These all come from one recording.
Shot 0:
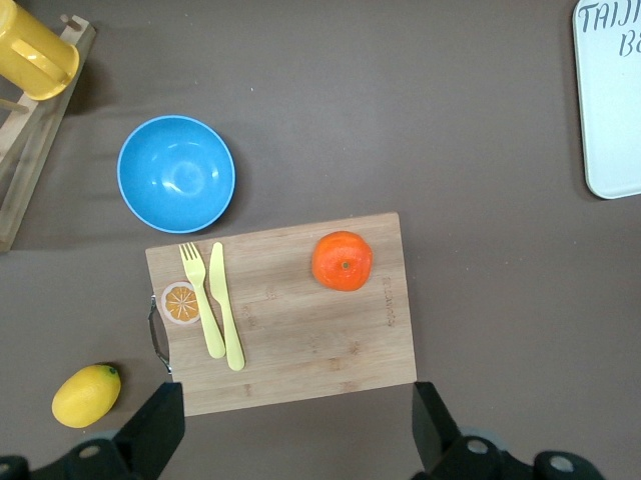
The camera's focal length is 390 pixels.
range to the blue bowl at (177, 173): 483 millimetres
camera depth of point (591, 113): 506 millimetres
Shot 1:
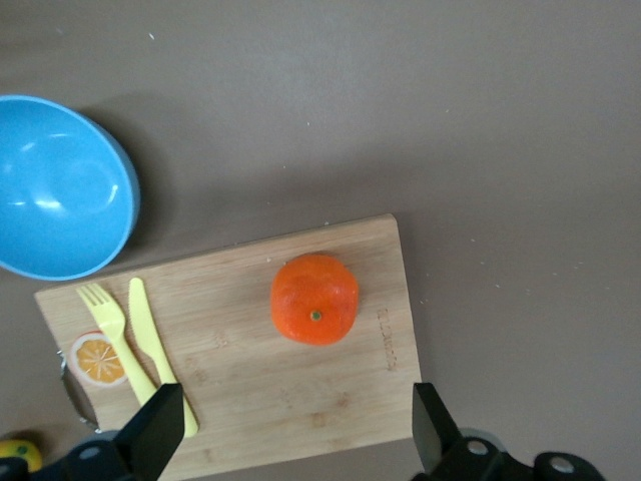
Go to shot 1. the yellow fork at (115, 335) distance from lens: 349 millimetres
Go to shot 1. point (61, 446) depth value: 408 millimetres
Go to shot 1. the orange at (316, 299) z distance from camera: 293 millimetres
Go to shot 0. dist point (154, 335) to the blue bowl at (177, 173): 221 millimetres
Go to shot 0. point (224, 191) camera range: 471 millimetres
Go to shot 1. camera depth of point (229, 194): 338 millimetres
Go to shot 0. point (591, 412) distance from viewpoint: 565 millimetres
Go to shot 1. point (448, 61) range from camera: 312 millimetres
